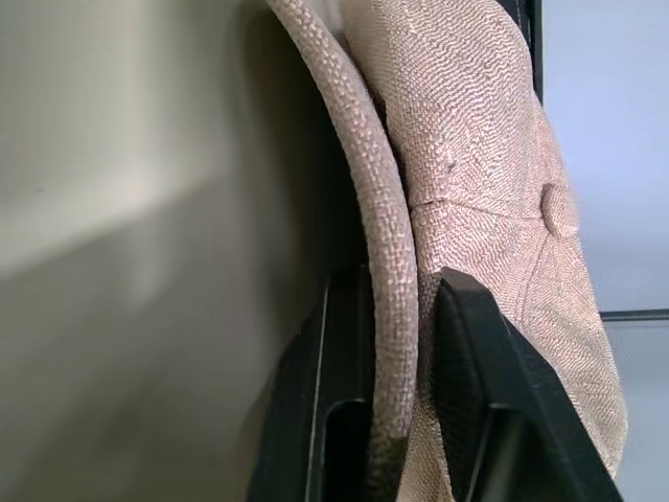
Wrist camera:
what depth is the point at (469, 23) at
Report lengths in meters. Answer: 0.104
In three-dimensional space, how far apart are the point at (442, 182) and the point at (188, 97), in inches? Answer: 2.3
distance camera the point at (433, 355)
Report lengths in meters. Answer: 0.079
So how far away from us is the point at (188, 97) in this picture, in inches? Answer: 3.5
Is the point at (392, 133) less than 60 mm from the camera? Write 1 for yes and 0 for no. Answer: 0
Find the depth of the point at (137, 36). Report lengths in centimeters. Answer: 8.3
